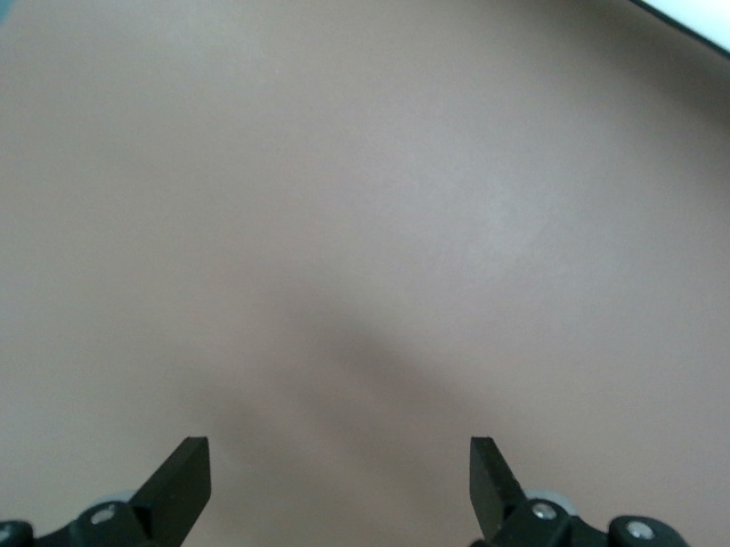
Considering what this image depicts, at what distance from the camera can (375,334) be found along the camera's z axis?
53.3cm

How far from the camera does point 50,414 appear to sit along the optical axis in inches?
24.43

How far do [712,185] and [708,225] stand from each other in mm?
42

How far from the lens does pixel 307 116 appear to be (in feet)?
1.785

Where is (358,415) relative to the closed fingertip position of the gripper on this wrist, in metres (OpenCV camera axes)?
(-0.002, 0.105, 0.374)

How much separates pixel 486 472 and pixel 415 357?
402 mm

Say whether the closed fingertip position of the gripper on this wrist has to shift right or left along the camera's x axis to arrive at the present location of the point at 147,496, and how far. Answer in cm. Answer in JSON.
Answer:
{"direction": "left", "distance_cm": 4.8}

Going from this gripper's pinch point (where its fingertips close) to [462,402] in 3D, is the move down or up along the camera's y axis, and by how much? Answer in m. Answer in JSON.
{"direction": "down", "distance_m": 0.083}

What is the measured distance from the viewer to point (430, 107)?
0.516 metres

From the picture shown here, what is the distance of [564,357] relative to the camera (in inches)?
19.44

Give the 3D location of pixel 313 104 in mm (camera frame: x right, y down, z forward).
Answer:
(-68, -215, 542)

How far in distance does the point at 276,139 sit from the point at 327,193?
9.6 centimetres

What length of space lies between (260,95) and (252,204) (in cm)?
13.8

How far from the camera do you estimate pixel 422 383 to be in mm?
524

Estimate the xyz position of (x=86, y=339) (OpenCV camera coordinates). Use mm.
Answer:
(-391, 84, 608)

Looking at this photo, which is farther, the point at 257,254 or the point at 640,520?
the point at 257,254

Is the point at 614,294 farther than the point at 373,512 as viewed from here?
No

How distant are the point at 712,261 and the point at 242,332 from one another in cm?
54.2

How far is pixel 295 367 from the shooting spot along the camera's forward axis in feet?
1.811

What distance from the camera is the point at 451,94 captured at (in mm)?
511

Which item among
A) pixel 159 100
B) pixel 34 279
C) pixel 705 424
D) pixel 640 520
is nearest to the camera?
pixel 640 520

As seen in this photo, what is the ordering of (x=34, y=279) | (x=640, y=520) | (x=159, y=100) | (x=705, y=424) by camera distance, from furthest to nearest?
(x=34, y=279)
(x=159, y=100)
(x=705, y=424)
(x=640, y=520)

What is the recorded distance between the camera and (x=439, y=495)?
52.2cm

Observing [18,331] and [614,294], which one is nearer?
[614,294]

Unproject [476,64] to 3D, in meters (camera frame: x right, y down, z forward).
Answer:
(0.124, -0.246, 0.505)

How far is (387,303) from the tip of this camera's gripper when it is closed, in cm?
36.8

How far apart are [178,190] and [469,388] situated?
1.458 feet
